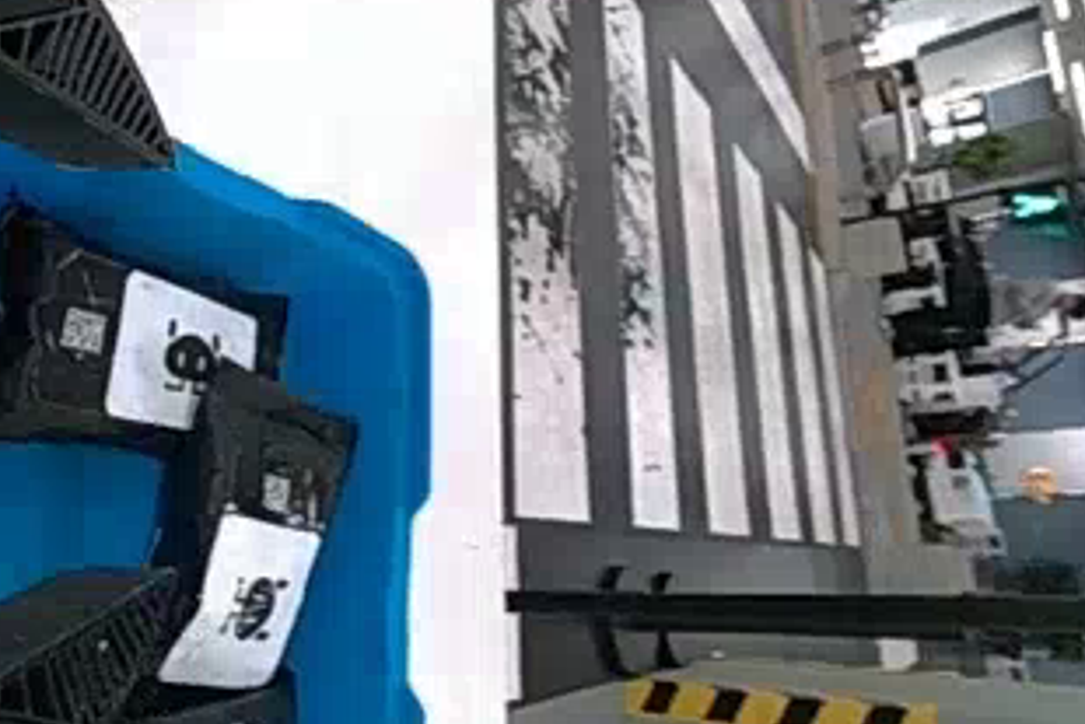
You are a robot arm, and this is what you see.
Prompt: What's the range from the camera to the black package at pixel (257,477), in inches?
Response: Close to 11.7 in.

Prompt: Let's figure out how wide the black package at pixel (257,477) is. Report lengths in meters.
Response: About 0.063 m, judging by the image.

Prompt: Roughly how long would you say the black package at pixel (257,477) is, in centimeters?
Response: around 11.8 cm

